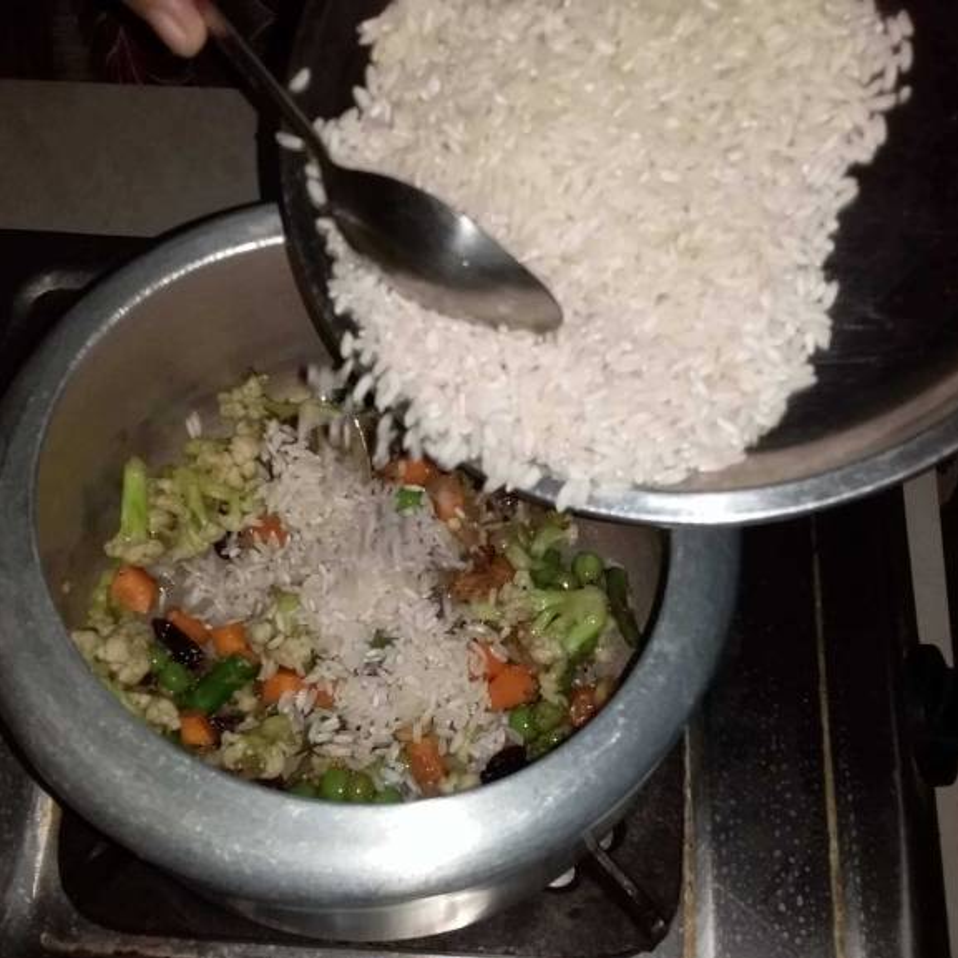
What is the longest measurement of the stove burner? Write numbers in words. twenty-one centimetres
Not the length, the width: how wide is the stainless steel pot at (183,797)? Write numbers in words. twenty-two centimetres
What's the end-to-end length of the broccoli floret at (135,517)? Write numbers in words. four centimetres
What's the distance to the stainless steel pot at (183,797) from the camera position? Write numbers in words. forty-nine centimetres
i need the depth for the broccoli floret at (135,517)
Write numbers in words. sixty-one centimetres
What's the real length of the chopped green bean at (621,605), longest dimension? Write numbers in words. three centimetres
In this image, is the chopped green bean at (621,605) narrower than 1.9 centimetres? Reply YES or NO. YES
